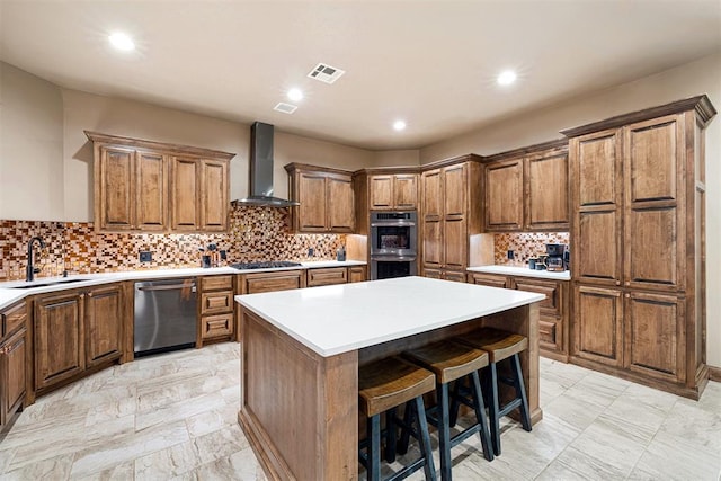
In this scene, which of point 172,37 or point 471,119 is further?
point 471,119

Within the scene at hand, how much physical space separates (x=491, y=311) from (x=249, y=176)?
3.91m

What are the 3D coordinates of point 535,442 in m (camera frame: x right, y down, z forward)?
(1.13, 1.31, 2.04)

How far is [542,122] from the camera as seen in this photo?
405 cm

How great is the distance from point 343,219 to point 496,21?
134 inches

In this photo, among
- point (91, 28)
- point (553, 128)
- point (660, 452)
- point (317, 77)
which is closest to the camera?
point (660, 452)

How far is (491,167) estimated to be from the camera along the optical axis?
437 cm

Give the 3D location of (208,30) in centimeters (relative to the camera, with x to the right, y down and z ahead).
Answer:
(-119, -165, 248)

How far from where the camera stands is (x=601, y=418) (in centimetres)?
231

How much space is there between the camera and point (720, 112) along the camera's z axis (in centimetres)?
281

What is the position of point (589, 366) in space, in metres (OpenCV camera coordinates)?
(2.29, 1.26, 3.14)

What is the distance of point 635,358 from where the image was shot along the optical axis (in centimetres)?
285

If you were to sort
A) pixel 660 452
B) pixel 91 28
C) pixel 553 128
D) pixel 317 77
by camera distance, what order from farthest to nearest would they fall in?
pixel 553 128 → pixel 317 77 → pixel 91 28 → pixel 660 452

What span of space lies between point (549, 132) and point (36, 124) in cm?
568

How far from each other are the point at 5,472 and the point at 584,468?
3.30 m

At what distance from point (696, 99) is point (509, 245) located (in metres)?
2.38

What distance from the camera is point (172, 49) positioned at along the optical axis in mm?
2688

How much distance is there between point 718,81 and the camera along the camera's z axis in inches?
111

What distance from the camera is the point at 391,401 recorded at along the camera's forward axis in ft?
4.72

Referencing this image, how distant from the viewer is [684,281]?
2590mm

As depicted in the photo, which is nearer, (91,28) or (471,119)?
(91,28)

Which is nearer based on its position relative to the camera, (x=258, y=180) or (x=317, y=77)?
(x=317, y=77)

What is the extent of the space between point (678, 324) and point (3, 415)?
16.5 feet
